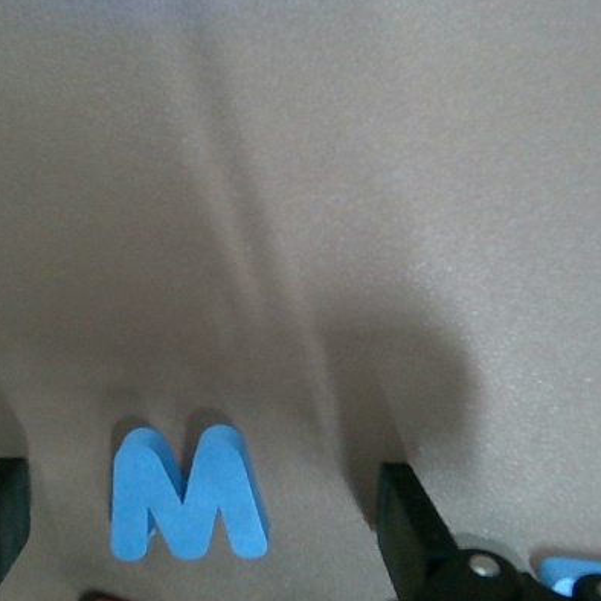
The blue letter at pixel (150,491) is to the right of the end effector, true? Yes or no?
no
